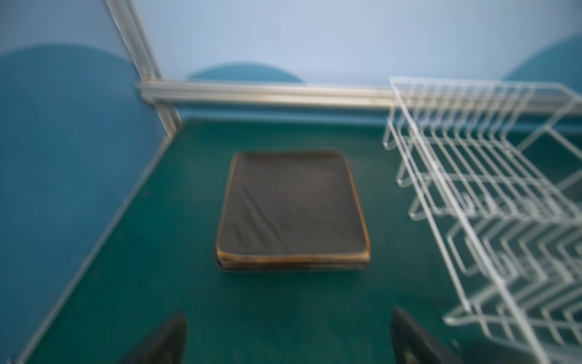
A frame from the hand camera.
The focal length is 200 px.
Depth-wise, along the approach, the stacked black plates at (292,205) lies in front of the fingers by eight inches.
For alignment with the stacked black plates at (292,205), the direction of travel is right.
